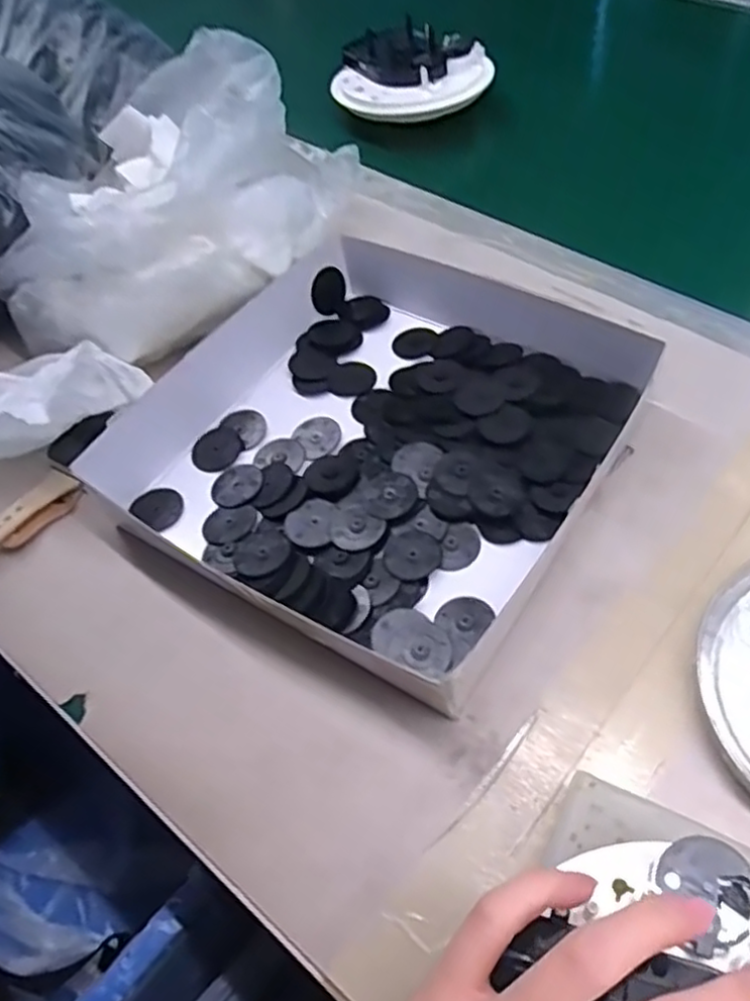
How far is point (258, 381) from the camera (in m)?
0.323
